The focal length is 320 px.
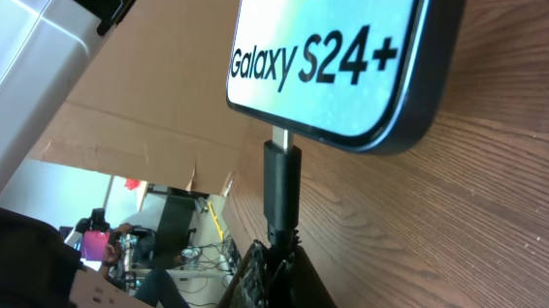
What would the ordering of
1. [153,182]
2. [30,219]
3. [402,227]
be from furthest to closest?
1. [153,182]
2. [402,227]
3. [30,219]

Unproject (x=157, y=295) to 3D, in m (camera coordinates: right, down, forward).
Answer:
(-0.730, 0.890, 2.014)

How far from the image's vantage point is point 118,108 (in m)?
0.733

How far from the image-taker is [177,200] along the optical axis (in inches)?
143.55

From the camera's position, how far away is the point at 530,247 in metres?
0.256

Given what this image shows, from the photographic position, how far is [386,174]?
41.0 cm

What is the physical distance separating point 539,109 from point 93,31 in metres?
0.351

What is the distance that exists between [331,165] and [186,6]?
0.500 meters

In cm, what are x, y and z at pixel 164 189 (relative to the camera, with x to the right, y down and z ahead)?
(-124.0, 39.9, 361.4)

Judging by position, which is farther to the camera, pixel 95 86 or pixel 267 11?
pixel 95 86

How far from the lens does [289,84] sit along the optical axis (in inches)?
2.54

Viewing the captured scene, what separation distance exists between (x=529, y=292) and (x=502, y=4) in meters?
0.283

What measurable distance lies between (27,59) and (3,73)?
0.56 inches

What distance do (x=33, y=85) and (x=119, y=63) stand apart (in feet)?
1.925

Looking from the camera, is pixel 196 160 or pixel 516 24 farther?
pixel 196 160

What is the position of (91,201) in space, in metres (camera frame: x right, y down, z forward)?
(-1.975, 0.519, 3.474)

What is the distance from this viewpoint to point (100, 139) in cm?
73.9

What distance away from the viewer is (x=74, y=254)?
282 mm

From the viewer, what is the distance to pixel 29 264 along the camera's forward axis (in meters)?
0.235

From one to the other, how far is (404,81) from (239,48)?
0.063 metres

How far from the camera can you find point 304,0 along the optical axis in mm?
65

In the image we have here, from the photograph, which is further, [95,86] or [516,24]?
[95,86]

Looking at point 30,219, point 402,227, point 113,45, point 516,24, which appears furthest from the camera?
point 113,45
